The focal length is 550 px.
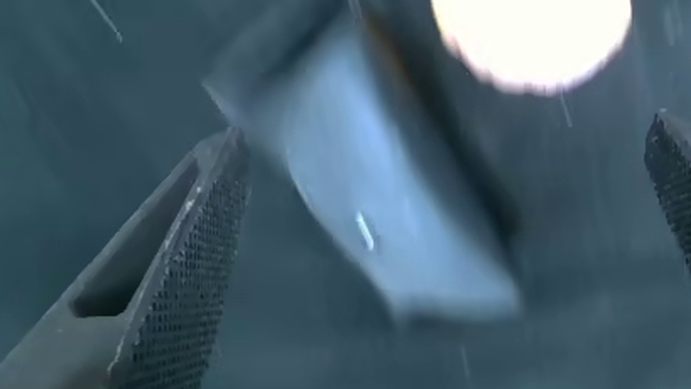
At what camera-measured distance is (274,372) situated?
31.4 cm

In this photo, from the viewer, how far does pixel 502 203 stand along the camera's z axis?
0.933ft

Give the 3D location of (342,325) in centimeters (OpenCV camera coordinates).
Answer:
(-0.1, 7.1, 30.7)

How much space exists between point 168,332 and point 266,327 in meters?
0.213

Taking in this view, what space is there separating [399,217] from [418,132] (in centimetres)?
3.6

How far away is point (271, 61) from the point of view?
0.220 m

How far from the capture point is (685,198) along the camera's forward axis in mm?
97

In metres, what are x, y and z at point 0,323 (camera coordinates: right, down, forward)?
(-0.149, 0.056, 0.258)

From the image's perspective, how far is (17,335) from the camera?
263 mm

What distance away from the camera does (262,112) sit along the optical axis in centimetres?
23.1

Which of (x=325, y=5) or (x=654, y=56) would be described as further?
(x=654, y=56)

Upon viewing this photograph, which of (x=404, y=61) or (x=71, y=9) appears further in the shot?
(x=404, y=61)

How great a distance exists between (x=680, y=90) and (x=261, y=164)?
21.9 cm

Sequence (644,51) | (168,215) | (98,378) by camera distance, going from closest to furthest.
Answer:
(98,378) < (168,215) < (644,51)

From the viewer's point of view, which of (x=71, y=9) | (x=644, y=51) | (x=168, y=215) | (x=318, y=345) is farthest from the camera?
(x=318, y=345)

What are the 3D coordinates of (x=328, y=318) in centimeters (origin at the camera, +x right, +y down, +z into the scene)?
(-0.8, 6.6, 30.1)

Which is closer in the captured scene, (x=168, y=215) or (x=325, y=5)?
(x=168, y=215)

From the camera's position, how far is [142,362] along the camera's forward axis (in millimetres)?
80

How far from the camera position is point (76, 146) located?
0.733 ft

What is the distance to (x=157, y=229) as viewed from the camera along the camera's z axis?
9.4 cm

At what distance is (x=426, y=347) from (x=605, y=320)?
131 millimetres

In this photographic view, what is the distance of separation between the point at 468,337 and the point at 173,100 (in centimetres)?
22.3

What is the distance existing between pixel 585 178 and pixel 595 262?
2.72 inches
